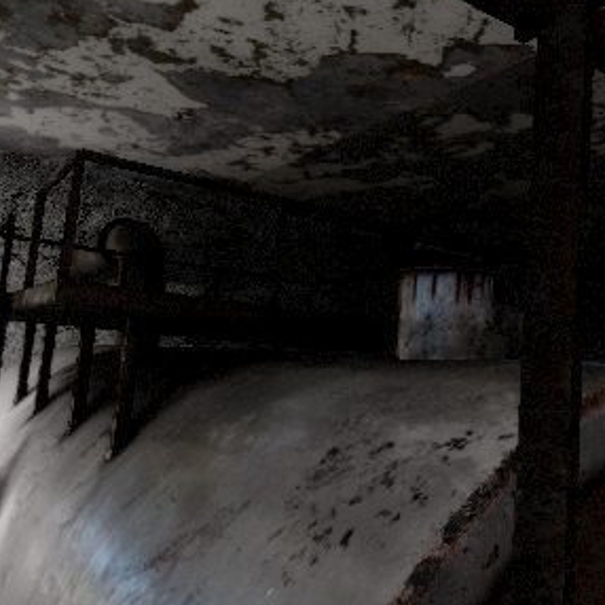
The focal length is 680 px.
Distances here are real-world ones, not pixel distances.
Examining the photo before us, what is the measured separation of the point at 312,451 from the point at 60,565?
1653 mm

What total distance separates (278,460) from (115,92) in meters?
7.35

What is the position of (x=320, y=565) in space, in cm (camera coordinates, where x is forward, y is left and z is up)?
(201, -7, -77)

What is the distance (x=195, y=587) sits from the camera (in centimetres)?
241

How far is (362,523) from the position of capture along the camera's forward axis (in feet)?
6.65

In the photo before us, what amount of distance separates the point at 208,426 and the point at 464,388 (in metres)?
1.45

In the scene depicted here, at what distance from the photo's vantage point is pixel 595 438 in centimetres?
209

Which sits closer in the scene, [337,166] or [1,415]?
[1,415]

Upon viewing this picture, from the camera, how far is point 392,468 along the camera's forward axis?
7.20 ft

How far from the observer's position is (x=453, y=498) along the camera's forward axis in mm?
1882

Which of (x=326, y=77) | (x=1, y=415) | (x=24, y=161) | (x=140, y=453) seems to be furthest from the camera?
(x=24, y=161)

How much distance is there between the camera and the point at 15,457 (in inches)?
219

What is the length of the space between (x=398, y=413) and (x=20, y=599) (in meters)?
2.48

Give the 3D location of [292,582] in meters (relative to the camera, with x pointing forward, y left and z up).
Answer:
(2.04, 0.01, -0.82)

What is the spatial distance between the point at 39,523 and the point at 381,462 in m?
2.66

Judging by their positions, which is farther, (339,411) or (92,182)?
(92,182)

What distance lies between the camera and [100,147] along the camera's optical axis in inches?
448

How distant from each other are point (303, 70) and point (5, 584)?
18.6 feet

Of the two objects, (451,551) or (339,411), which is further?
(339,411)

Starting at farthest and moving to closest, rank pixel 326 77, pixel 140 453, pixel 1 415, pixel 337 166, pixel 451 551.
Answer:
pixel 337 166 > pixel 326 77 > pixel 1 415 > pixel 140 453 > pixel 451 551

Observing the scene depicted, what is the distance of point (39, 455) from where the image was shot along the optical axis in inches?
200

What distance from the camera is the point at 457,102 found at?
25.8 feet

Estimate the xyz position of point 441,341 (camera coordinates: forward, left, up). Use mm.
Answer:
(3347, -714, -193)
